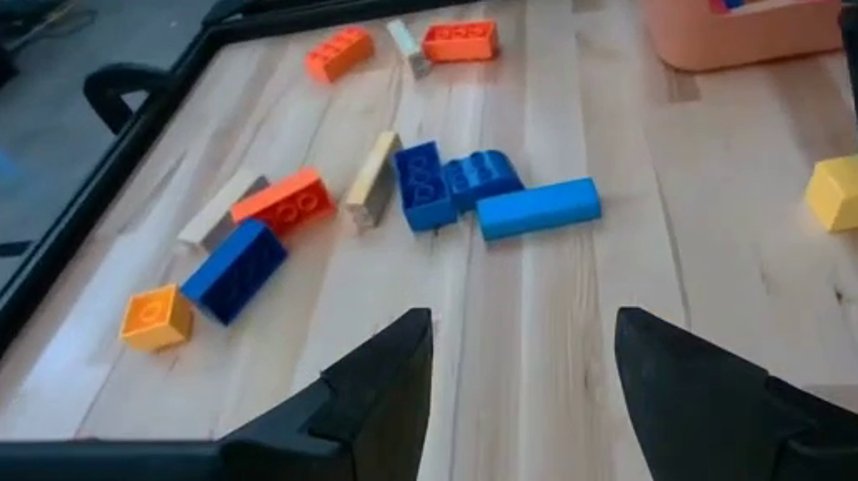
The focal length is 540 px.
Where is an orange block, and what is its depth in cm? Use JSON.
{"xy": [292, 202], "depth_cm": 37.8}
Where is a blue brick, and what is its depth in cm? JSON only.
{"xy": [222, 285], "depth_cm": 33.5}
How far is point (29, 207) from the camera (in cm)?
217.7
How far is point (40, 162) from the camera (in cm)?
239.3
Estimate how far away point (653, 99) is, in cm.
40.8
